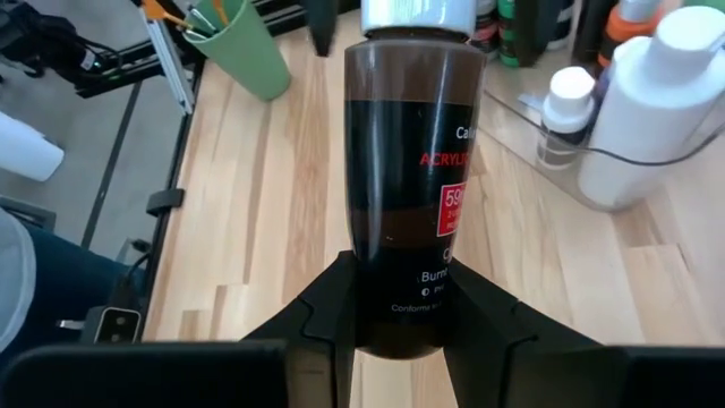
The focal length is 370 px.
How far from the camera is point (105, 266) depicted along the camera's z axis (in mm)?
892

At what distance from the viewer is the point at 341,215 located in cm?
39.6

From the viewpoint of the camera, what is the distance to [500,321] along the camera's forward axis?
0.216 feet

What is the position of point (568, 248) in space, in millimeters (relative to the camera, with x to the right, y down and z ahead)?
(171, 36, 306)

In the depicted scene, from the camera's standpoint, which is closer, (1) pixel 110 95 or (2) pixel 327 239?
(2) pixel 327 239

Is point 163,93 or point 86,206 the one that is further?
point 163,93

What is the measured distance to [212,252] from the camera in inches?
17.30

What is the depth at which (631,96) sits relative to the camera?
19.7 centimetres

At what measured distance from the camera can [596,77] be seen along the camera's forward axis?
0.34 meters

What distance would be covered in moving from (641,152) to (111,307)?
50.0 cm

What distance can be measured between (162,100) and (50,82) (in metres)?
1.34

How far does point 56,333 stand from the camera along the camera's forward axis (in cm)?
77.4

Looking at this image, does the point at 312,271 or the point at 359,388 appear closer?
the point at 359,388

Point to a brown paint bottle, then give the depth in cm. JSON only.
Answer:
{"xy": [409, 147], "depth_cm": 7.7}

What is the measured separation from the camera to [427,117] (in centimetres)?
7.5

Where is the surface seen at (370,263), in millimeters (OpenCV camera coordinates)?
(2, 14, 88)

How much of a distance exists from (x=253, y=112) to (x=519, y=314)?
50.1 cm

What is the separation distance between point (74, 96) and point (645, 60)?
3176mm
